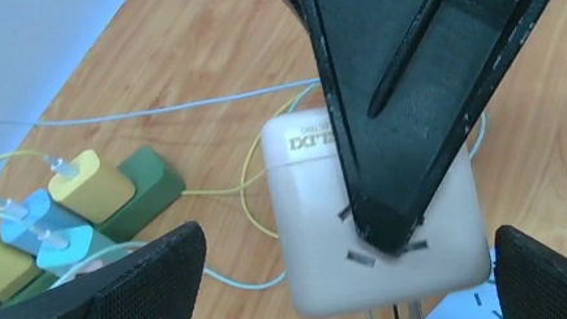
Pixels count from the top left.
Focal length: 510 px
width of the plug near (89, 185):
2.0 in.
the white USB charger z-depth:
5.3 in.
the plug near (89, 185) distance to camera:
14.5 in.
